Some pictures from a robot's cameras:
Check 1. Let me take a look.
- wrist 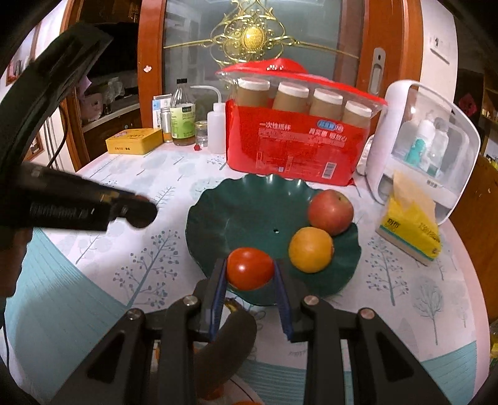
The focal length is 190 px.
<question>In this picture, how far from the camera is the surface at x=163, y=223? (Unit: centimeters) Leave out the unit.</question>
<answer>26.9</answer>
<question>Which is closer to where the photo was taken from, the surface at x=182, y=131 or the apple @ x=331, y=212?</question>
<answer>apple @ x=331, y=212</answer>
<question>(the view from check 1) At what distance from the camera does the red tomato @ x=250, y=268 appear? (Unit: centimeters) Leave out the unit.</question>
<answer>10.6</answer>
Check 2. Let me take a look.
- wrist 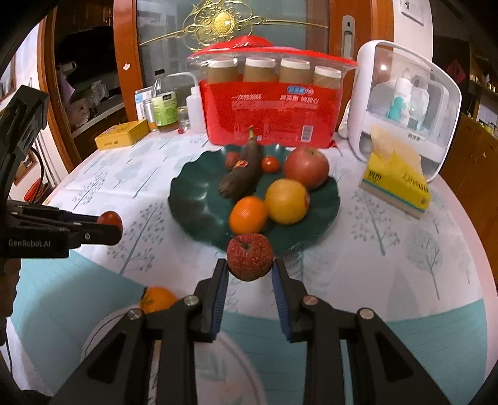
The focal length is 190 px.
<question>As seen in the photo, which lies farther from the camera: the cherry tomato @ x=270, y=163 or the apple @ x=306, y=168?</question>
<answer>cherry tomato</answer>
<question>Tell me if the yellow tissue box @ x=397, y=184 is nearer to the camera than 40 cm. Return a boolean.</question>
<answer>true</answer>
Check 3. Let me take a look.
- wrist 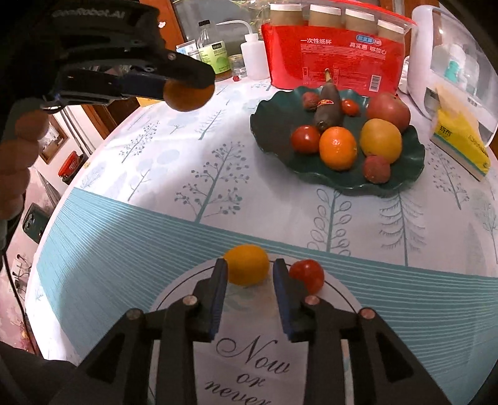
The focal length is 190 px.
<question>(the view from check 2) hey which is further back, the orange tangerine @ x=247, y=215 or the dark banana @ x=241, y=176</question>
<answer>dark banana</answer>
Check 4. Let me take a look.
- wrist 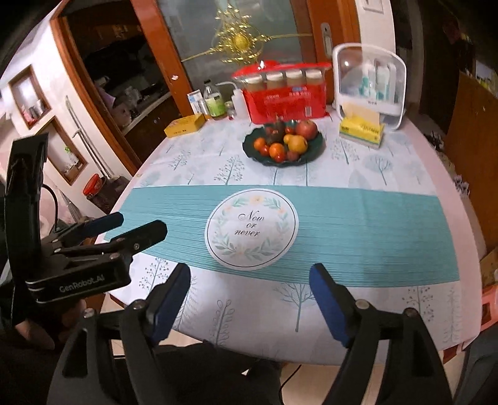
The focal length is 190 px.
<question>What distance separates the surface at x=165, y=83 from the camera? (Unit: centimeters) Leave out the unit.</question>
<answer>173.2</answer>
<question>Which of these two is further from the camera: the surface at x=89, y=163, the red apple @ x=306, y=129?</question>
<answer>surface at x=89, y=163</answer>
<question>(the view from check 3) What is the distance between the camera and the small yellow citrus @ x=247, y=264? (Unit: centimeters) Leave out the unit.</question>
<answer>12.6</answer>
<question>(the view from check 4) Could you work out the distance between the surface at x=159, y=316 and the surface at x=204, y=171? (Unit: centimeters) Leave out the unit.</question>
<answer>53.5</answer>
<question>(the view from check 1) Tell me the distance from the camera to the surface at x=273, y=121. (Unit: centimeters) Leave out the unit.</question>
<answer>29.9</answer>
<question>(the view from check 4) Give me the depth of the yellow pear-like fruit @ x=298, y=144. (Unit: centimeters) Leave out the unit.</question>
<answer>47.1</answer>
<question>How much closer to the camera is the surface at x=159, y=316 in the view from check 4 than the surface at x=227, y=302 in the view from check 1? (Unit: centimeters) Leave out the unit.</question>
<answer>11.7</answer>
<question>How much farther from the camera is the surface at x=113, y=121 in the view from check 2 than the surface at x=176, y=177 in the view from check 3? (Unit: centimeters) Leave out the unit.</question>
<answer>89.4</answer>
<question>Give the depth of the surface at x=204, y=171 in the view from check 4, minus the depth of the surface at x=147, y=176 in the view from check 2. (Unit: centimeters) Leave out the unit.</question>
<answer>23.2</answer>
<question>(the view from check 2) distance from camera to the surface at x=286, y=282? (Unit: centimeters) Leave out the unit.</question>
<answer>9.5</answer>
